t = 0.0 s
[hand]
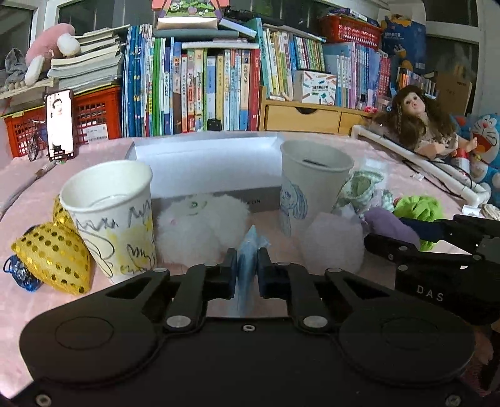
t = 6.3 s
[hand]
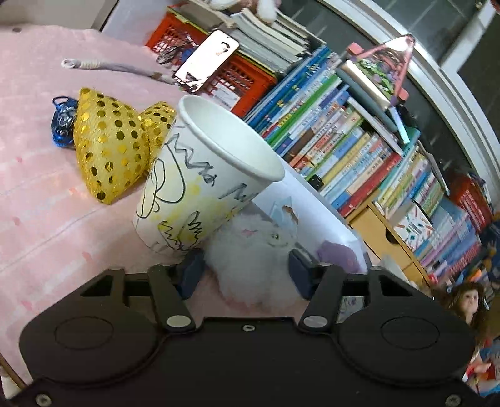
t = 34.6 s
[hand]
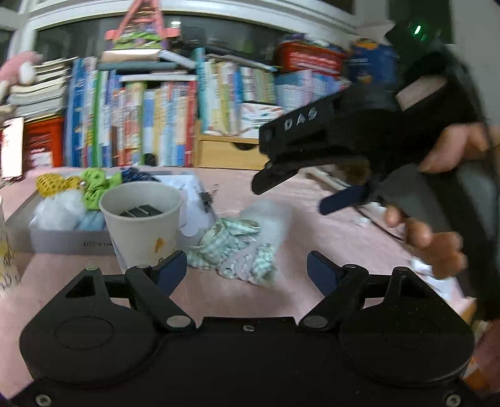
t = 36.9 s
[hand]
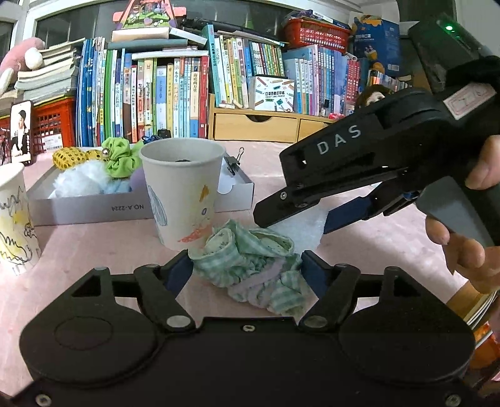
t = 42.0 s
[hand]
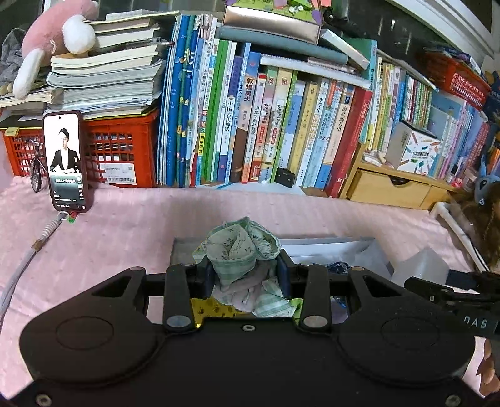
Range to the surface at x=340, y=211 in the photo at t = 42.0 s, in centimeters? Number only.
42.1
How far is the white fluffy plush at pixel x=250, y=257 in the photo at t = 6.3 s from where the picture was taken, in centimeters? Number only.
15.1
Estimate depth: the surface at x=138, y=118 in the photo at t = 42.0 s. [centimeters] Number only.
29.3
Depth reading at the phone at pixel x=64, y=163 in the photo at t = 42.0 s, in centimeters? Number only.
27.1
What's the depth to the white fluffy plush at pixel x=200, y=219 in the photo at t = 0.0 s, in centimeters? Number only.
19.5
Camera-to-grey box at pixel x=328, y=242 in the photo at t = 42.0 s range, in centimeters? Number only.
31.0
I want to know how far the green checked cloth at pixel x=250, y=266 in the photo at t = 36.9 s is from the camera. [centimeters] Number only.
13.3
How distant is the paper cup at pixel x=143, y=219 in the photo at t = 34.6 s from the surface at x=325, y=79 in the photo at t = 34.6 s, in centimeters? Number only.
68.4
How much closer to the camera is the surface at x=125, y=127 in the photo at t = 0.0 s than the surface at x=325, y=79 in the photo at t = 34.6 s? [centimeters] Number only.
12.6
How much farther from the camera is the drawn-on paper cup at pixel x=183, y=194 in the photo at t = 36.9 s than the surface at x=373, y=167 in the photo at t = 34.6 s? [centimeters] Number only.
3.2
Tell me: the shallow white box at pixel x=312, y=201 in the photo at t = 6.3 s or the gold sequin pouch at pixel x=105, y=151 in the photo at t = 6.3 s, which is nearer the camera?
gold sequin pouch
